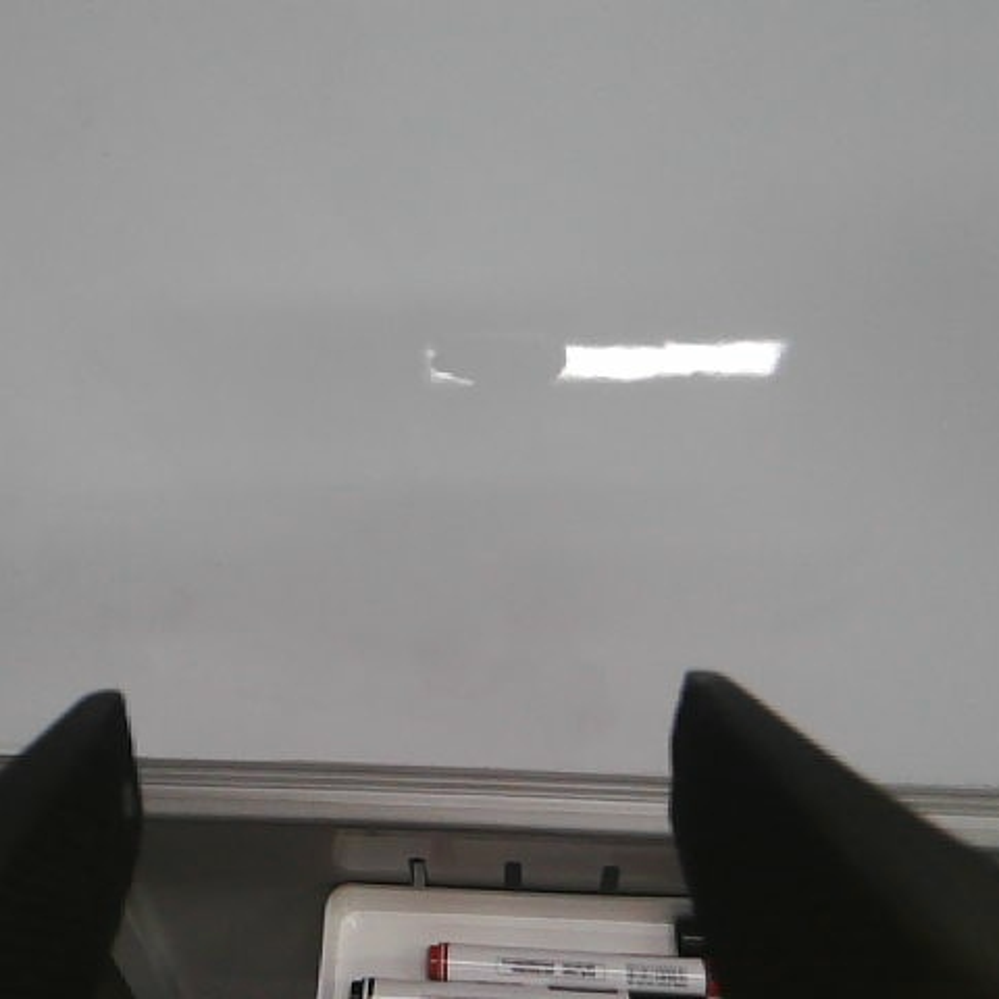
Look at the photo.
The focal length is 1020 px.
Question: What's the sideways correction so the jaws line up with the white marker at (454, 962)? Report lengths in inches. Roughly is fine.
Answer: To be in line with the white marker at (454, 962), the fingertips should slide 1 inch to the right.

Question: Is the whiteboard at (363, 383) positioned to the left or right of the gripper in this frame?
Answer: To center on the whiteboard at (363, 383), the arm must translate left.

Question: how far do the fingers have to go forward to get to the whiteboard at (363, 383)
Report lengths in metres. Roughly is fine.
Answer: Only counting the approach direction, the whiteboard at (363, 383) is forward of the fingertip plane by 0.19 metres.

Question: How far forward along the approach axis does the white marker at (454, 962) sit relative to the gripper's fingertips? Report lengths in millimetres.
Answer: Along where the gripper points, the separation between its tips and the white marker at (454, 962) is 227 millimetres.

